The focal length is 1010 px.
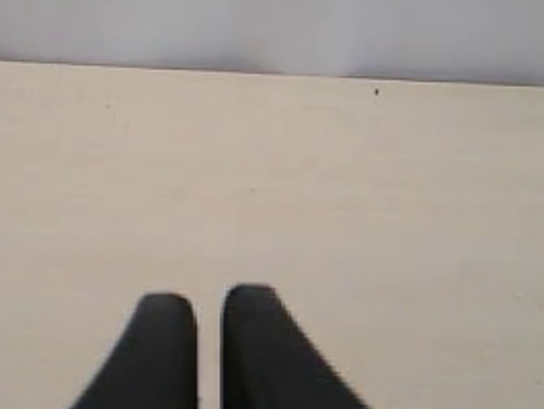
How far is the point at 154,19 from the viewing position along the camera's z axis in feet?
2.265

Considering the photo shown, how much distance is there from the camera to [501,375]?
0.460 metres

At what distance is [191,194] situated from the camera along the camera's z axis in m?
0.564

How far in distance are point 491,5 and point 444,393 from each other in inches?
13.50

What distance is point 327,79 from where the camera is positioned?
0.715 metres

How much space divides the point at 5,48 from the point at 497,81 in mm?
350

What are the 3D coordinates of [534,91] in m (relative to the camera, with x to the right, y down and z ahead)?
(0.183, -0.080, 0.729)

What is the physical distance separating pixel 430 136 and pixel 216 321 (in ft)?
0.795

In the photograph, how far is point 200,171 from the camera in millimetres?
587

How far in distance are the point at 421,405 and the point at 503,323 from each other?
0.077m

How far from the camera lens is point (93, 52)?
0.701 meters

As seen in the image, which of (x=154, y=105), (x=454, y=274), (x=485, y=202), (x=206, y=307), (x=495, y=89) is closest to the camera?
(x=206, y=307)

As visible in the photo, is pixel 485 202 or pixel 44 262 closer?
pixel 44 262

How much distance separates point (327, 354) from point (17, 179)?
0.210 m

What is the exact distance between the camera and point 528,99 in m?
0.714

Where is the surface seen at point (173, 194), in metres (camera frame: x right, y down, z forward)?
(-0.055, -0.006, 0.562)

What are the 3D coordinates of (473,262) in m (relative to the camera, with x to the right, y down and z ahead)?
(0.102, 0.029, 0.534)

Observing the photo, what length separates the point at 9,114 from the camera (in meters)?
0.625

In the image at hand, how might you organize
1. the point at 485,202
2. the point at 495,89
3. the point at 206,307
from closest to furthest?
1. the point at 206,307
2. the point at 485,202
3. the point at 495,89

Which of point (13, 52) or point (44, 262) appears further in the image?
point (13, 52)

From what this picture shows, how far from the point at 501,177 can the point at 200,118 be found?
18.7cm

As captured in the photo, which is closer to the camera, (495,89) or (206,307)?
(206,307)

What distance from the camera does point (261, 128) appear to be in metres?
0.641
